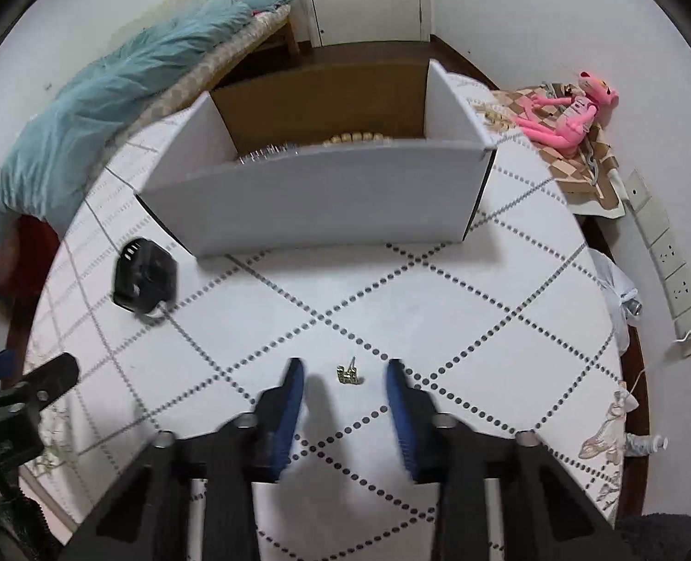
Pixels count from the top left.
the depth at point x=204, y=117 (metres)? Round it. 0.17 metres
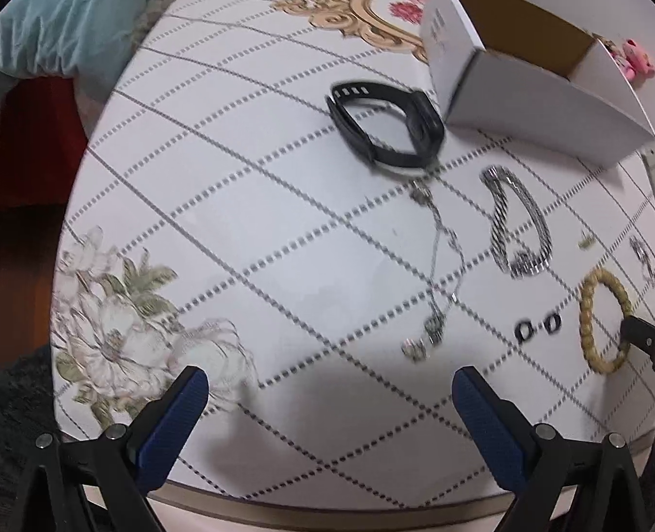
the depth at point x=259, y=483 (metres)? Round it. 0.13 metres
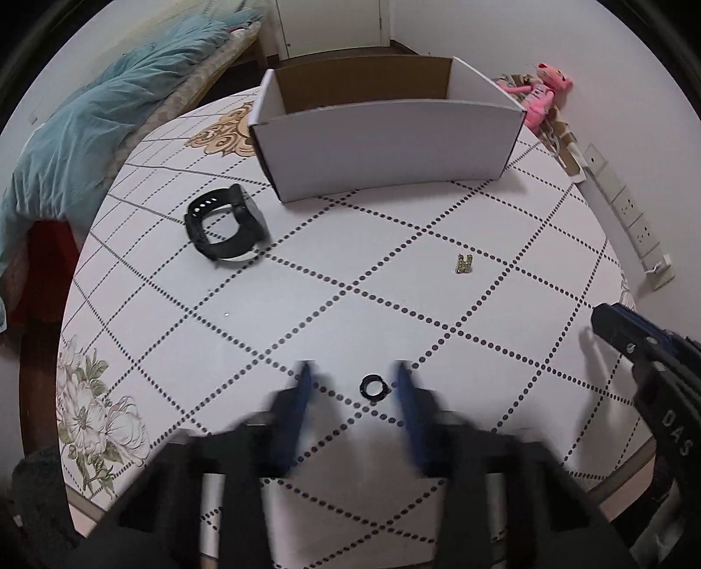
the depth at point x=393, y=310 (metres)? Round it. 0.15 metres
